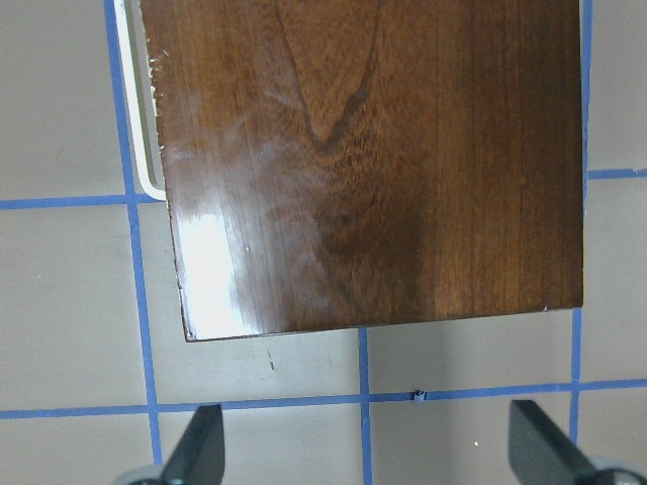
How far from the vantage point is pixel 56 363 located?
20.28 inches

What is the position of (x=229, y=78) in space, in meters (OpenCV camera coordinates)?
(-0.056, -0.096, 0.272)

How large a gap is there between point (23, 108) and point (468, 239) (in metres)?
0.46

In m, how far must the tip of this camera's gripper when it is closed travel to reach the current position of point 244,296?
0.15

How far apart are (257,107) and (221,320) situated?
13.1cm

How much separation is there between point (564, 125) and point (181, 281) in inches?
9.86

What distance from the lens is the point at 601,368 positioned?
1.740 feet

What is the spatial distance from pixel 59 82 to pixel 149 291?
9.13 inches

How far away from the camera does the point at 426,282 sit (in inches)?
11.48

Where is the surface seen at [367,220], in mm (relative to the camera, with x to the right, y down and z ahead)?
(25, -14, 285)

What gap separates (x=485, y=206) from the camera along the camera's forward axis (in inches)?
11.28

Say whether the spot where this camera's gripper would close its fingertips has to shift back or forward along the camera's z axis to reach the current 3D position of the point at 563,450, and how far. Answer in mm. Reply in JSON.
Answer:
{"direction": "back", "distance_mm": 46}

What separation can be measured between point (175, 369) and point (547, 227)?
0.41 meters

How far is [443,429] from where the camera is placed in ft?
1.75

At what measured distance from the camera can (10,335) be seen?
51.0 centimetres

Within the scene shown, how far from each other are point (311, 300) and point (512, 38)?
0.20m

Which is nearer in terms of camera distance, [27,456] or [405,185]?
[405,185]

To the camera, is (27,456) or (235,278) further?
(27,456)

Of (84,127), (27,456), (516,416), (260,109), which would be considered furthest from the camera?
(27,456)

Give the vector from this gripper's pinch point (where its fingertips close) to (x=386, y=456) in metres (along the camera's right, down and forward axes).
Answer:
(0.057, 0.186, 0.378)

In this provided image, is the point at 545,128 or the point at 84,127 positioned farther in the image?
the point at 84,127

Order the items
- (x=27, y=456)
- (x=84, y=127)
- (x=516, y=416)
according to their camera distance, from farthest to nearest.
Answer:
(x=27, y=456) → (x=84, y=127) → (x=516, y=416)

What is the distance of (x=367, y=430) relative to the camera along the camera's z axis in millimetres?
533

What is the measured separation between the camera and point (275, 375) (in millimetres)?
522

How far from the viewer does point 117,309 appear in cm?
50.8

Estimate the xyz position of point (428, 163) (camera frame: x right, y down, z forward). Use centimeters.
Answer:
(6.1, -4.9, 28.1)

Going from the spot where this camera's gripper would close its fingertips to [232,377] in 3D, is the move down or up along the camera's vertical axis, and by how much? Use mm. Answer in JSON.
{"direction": "down", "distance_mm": 91}
